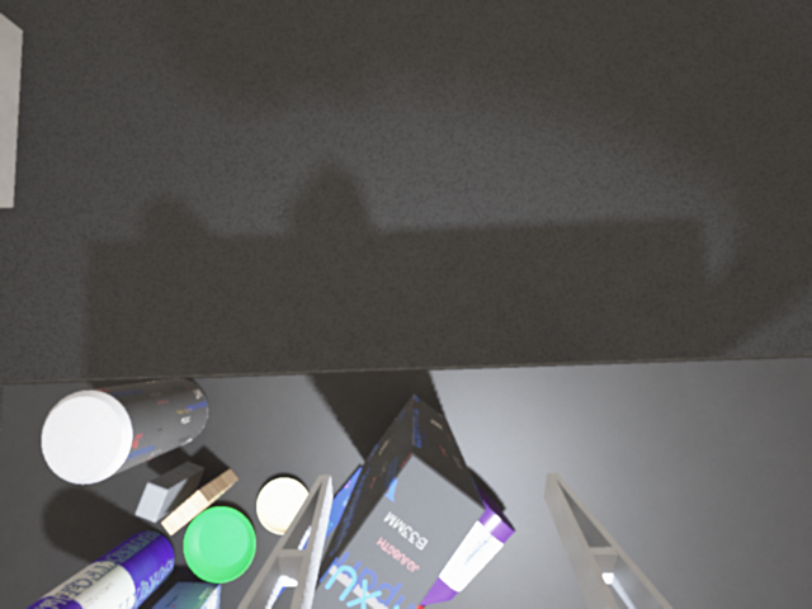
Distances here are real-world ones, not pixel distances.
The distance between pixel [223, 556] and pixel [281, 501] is 7 centimeters.
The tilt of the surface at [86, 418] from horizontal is 0 deg.
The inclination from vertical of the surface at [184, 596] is 0 deg.
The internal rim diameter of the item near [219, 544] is 7 centimeters.
